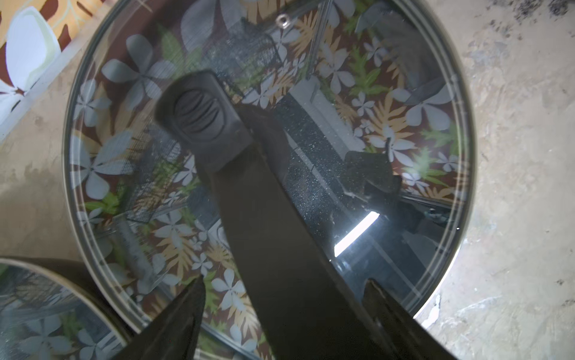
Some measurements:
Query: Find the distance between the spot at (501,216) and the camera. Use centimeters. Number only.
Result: 21.5
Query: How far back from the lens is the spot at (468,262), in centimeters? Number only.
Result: 21.9
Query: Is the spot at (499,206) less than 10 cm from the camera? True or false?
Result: false
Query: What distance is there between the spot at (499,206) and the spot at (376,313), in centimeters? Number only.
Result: 23.3
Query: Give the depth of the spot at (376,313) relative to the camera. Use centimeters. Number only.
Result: 8.5
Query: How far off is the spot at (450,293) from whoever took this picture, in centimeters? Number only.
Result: 22.1
